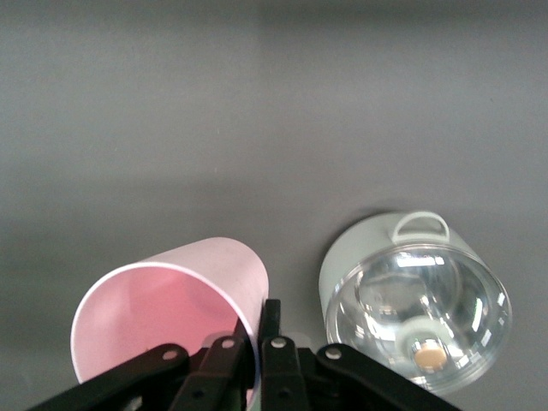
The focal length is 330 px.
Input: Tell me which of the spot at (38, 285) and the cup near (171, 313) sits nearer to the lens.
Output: The cup near (171, 313).
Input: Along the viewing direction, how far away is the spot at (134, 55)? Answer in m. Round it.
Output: About 0.49 m.
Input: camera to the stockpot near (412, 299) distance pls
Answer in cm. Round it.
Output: About 55 cm.
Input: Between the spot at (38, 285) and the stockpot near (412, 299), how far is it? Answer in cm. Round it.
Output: About 68 cm.
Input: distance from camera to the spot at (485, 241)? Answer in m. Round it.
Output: About 0.54 m.
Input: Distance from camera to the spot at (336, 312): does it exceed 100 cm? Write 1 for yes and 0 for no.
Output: 0
